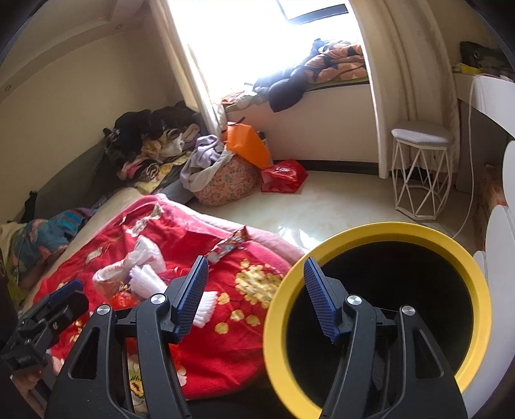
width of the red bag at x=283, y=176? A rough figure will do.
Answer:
372 millimeters
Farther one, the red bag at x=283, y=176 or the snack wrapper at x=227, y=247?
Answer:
The red bag
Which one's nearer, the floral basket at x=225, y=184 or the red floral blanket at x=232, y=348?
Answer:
The red floral blanket
